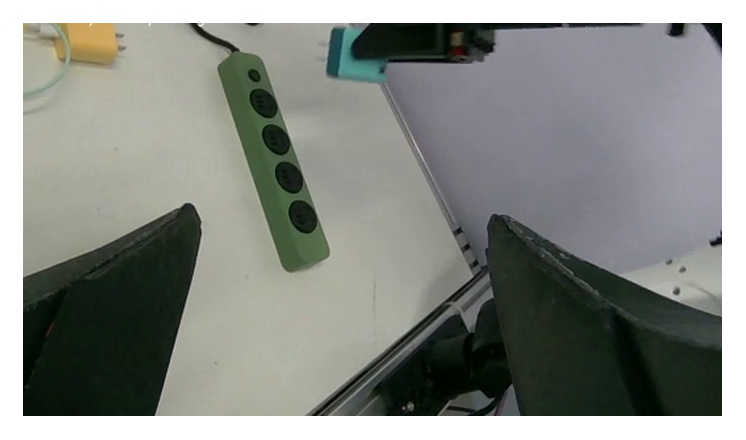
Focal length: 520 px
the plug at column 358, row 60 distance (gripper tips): 28.2 centimeters
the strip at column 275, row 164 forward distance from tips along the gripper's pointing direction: 26.1 centimeters
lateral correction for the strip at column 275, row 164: left 8.9 centimeters
